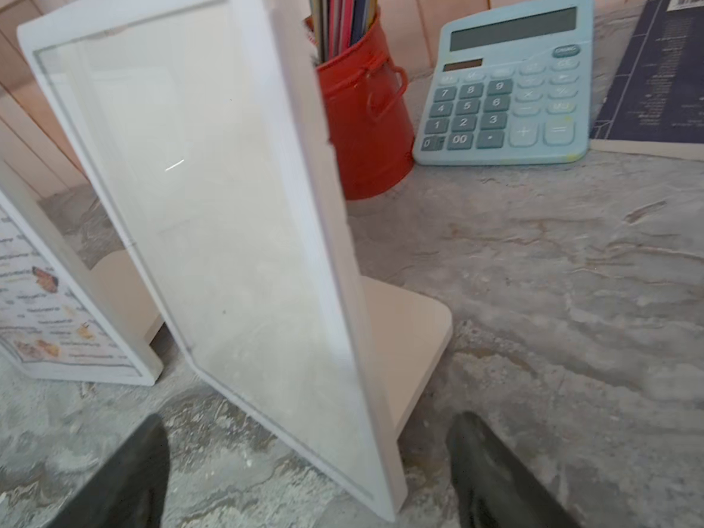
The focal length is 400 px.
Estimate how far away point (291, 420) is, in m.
0.206
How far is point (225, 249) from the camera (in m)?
0.165
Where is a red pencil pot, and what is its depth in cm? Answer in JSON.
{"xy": [363, 83], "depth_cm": 27.7}
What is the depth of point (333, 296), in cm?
12.3
